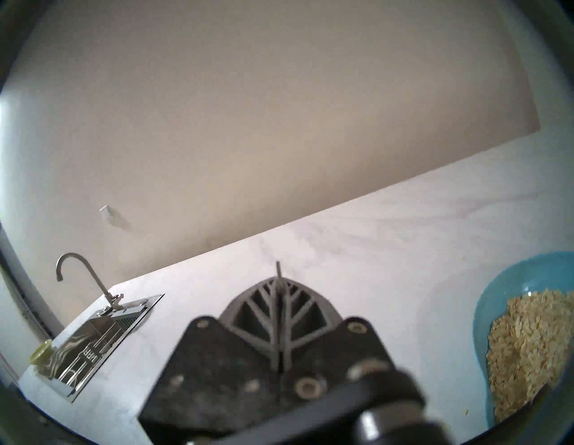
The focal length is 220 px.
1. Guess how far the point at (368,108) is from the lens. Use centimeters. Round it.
about 77 centimeters
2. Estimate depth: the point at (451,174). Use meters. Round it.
about 0.58 meters
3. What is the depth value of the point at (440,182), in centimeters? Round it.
about 57 centimeters
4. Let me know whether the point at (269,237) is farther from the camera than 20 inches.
yes
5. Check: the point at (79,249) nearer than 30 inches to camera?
no
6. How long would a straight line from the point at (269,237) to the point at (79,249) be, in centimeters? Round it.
about 146 centimeters
